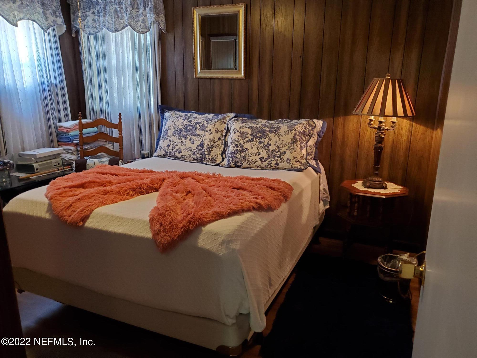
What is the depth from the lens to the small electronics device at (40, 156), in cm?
316.8
